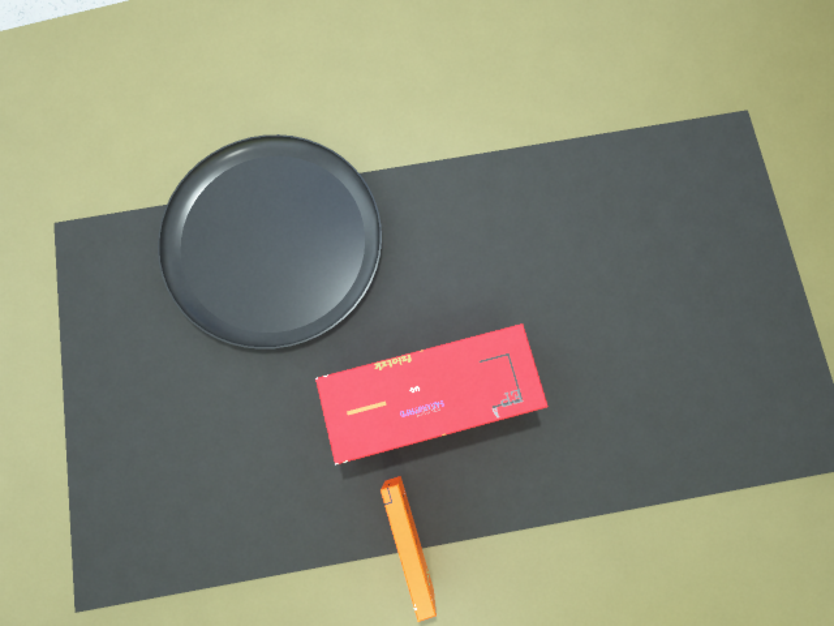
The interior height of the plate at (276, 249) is 9 millimeters.
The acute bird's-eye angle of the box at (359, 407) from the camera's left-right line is 15 degrees.
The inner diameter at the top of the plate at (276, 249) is 156 millimeters.
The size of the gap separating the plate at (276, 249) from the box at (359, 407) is 31 millimeters.
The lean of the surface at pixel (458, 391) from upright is 90 degrees.
